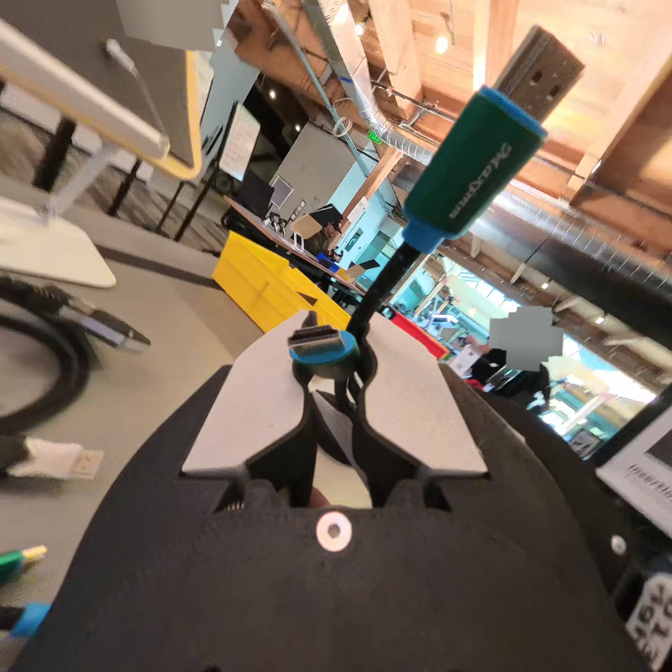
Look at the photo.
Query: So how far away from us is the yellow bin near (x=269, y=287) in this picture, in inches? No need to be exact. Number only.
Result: 20
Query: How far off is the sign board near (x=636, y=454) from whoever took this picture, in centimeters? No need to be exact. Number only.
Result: 48
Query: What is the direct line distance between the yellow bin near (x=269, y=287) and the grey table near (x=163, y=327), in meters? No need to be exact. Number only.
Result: 0.21
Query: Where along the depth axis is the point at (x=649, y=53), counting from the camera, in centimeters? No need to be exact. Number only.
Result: 179
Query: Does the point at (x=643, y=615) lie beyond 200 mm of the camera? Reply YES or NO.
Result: NO
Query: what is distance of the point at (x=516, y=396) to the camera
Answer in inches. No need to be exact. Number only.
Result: 95
